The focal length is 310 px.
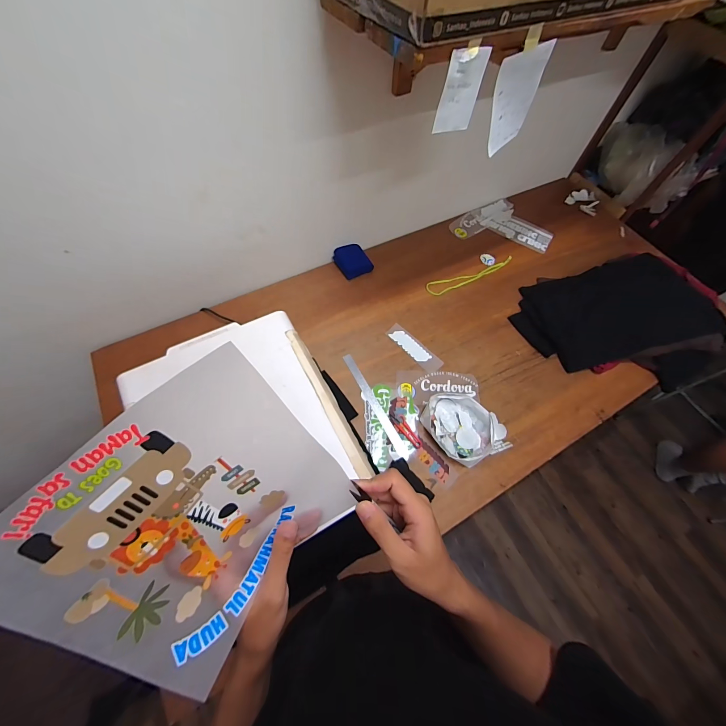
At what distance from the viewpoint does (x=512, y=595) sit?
1.36 m

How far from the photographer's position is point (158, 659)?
22.5 cm

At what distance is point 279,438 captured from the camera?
0.26 m

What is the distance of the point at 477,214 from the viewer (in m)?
1.30

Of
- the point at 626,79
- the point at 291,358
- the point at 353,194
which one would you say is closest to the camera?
the point at 291,358

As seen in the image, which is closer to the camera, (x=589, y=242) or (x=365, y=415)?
(x=365, y=415)

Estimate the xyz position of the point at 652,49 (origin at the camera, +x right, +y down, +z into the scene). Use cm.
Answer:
(100.3, -108.4, 106.9)

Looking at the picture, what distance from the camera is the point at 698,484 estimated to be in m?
1.55

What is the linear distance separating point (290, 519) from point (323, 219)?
3.157ft

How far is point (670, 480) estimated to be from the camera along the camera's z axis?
64.33 inches

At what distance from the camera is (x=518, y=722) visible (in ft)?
1.02

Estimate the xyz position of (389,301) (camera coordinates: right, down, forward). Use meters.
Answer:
(0.091, -0.213, 1.061)

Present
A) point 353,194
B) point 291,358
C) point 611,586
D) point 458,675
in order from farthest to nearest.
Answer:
1. point 611,586
2. point 353,194
3. point 291,358
4. point 458,675

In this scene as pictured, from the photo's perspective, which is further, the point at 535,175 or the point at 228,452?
the point at 535,175

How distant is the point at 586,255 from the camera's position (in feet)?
3.82

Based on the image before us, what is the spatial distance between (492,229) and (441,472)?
39.24 inches

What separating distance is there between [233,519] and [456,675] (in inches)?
12.20

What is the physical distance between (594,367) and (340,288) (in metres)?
0.86

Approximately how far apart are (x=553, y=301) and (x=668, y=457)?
1410mm

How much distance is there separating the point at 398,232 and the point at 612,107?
3.342 ft

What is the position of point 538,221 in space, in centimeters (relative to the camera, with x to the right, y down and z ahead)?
(75.9, -61.0, 133.3)

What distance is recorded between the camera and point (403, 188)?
3.389ft

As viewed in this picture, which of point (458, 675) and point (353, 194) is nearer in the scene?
point (458, 675)
